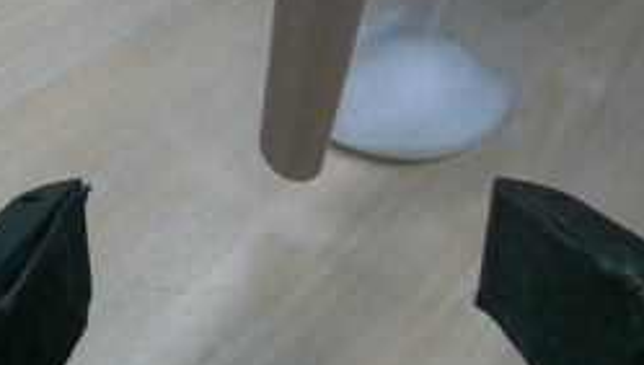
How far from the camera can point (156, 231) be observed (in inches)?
6.08

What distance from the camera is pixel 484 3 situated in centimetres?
13.9

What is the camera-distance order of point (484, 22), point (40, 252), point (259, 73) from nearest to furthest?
point (40, 252), point (484, 22), point (259, 73)

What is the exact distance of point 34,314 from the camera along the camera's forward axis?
71mm

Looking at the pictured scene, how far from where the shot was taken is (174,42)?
203 mm

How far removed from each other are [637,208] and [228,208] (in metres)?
0.12

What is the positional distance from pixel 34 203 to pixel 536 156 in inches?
6.14

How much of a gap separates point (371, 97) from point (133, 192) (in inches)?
2.93

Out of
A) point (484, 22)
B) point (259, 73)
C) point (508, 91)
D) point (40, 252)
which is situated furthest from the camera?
point (259, 73)

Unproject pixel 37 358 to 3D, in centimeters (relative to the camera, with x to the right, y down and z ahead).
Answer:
(-3.9, 2.4, 7.2)

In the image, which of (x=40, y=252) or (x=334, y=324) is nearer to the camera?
(x=40, y=252)

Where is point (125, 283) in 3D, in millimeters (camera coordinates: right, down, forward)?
(-52, 27, 144)

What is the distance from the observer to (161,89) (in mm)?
187

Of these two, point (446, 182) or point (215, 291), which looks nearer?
point (215, 291)

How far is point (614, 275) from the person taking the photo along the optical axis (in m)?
0.07

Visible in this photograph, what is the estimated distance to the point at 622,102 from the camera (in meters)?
0.21

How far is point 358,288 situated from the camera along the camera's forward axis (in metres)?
0.15

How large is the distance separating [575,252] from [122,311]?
4.18 inches

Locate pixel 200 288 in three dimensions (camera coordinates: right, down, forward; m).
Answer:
(-0.032, 0.028, 0.146)

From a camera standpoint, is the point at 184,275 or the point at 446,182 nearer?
the point at 184,275

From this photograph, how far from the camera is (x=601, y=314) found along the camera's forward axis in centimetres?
7.5

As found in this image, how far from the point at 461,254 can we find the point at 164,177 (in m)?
0.09

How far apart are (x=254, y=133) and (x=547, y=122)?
9.8cm
